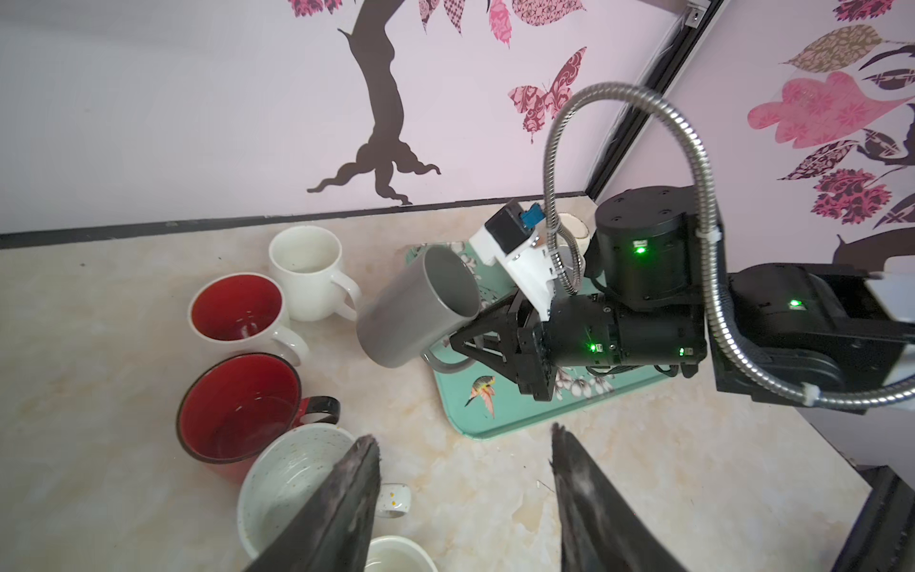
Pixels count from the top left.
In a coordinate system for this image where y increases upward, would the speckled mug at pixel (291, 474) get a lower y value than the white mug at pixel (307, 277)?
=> yes
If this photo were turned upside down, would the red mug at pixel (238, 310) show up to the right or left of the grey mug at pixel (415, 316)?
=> right
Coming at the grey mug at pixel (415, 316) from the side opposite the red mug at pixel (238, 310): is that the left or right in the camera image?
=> right
